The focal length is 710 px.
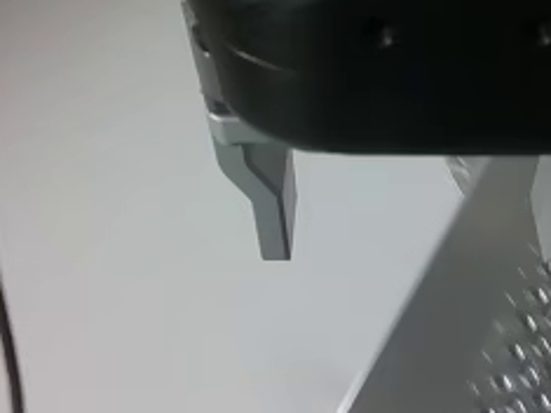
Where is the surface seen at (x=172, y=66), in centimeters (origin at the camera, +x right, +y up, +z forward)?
(-6.9, 9.5, 49.7)

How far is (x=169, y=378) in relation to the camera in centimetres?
34.8

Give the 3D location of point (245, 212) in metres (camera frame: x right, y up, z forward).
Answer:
(-0.017, -0.003, 0.415)

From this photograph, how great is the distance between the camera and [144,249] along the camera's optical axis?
1.303ft

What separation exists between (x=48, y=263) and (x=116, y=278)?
0.037 metres

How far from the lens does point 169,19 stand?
0.532 m

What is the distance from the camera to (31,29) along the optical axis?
52.3 cm

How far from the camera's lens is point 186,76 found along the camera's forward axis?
1.612ft

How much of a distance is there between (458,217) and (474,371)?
0.099 m

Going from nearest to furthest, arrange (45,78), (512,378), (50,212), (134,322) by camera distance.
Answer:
(512,378) → (134,322) → (50,212) → (45,78)

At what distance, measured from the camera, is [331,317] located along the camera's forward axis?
36.9 centimetres

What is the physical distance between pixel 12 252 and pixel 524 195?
0.952 ft

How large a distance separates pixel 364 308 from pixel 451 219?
3.21 inches

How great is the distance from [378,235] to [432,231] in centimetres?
3.3

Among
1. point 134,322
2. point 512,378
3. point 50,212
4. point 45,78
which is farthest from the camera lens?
point 45,78

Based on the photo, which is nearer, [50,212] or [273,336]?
[273,336]

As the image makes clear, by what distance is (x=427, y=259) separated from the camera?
390mm

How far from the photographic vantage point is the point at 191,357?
0.355m

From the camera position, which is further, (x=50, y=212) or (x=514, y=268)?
(x=50, y=212)

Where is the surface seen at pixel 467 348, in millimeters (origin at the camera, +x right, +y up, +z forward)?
(98, -73, 355)

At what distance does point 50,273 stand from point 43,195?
55mm

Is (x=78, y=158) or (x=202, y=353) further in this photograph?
(x=78, y=158)

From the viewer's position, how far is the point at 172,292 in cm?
37.9
